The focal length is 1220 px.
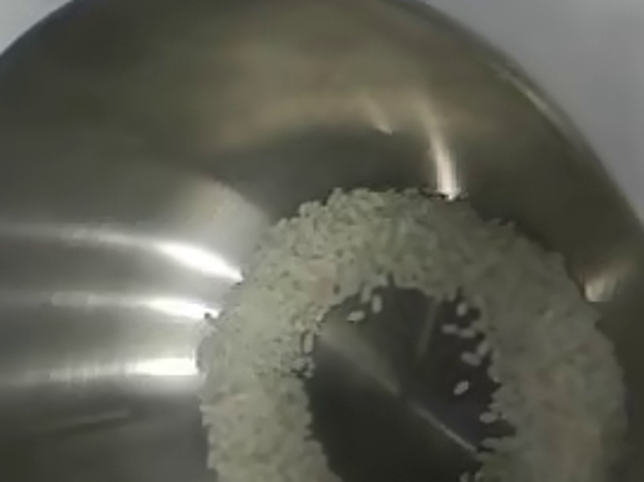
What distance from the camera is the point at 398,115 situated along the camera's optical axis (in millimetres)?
313

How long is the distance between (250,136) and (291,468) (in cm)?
9.3

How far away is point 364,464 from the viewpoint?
327mm

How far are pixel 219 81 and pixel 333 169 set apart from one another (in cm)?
4.4

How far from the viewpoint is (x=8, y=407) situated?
317 millimetres

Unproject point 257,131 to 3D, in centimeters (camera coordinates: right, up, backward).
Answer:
(-1.7, 2.8, -32.0)

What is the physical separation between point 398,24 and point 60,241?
116 millimetres

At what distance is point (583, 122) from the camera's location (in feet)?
1.006

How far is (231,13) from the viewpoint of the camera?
0.268 meters

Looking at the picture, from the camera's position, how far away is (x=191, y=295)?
0.344 m

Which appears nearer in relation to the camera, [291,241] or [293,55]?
[293,55]

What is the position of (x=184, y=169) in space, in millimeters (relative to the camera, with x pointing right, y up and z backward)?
(-36, 19, -322)

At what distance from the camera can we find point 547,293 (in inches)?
11.73

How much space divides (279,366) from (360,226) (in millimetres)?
47

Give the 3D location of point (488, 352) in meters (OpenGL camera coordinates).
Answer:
(0.043, -0.029, -0.309)

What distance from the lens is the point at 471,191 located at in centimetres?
31.0

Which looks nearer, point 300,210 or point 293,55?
point 293,55

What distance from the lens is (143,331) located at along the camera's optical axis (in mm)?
340

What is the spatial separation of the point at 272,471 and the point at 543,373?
86mm

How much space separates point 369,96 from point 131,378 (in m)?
0.104

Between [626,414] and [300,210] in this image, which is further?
[300,210]
